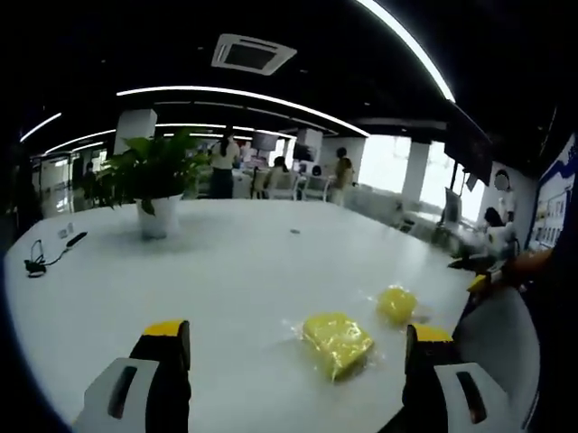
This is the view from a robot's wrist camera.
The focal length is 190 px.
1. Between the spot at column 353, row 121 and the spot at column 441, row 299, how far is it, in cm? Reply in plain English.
The vector from the spot at column 441, row 299 to the spot at column 353, row 121 has a length of 520.0cm.
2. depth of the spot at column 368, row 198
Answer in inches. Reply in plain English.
The spot at column 368, row 198 sits 53.7in from the camera.
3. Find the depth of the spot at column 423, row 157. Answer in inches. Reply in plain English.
From where the picture was taken, the spot at column 423, row 157 is about 151.6in away.
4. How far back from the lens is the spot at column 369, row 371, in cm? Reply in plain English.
The spot at column 369, row 371 sits 20.6cm from the camera.
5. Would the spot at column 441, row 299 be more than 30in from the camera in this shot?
No.
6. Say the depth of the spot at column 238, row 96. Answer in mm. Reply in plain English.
The z-distance from the camera to the spot at column 238, row 96 is 3406mm.
